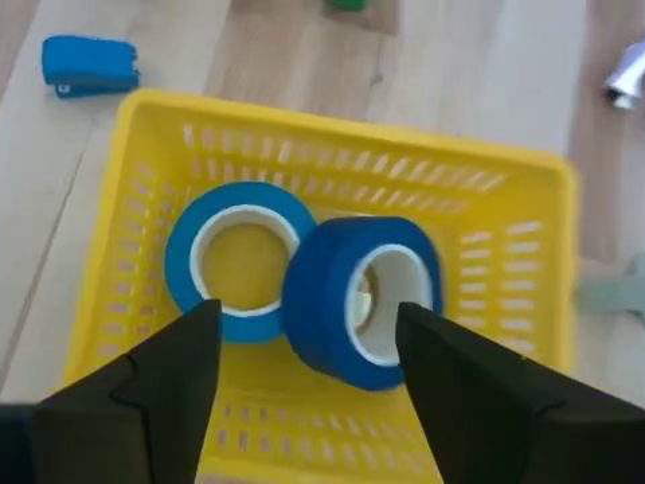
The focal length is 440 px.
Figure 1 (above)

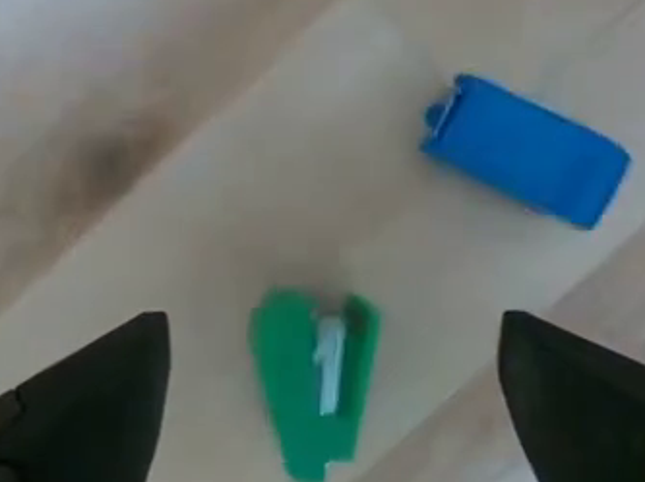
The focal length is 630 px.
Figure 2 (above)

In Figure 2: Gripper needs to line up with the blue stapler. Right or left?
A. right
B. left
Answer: A
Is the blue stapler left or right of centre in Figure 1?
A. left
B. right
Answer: A
